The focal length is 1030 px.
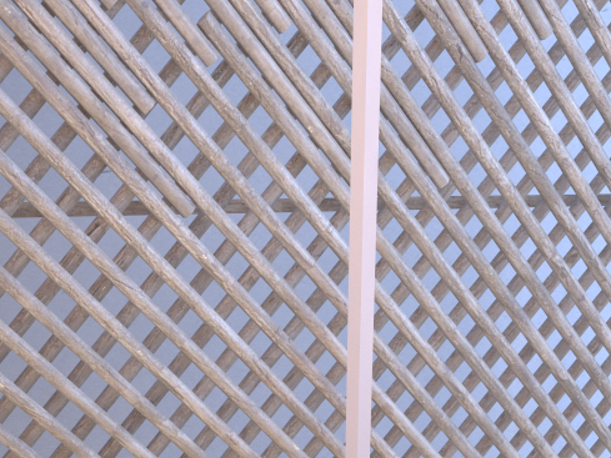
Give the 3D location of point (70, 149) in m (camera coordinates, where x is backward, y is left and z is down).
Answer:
(-3.39, 0.71, -0.22)

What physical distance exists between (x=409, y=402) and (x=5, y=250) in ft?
4.91

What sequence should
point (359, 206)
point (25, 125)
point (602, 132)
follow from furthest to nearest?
point (602, 132) > point (25, 125) > point (359, 206)

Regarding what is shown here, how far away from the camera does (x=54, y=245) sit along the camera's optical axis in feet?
11.1

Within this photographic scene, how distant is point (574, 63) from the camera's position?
2691mm

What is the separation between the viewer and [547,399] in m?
2.71

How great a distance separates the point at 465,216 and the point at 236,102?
1163mm

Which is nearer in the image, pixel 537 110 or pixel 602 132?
pixel 537 110

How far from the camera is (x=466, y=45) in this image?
8.38 ft

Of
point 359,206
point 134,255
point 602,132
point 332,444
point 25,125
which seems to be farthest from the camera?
point 602,132

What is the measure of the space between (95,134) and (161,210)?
185mm

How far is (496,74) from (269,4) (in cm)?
61

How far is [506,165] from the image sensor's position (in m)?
2.68

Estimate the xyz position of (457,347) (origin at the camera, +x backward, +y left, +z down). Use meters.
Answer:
(-2.58, -0.37, 0.28)

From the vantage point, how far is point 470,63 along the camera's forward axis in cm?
254

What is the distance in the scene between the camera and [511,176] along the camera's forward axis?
3936 millimetres

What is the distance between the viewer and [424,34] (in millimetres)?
3794

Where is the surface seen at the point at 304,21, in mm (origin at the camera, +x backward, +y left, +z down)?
(-2359, 5, -379)

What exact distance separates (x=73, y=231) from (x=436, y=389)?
99cm

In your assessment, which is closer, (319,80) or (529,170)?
(319,80)

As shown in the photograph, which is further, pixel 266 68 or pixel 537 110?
pixel 537 110

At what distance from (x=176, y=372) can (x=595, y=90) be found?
1.19 meters

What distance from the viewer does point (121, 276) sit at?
7.17 feet
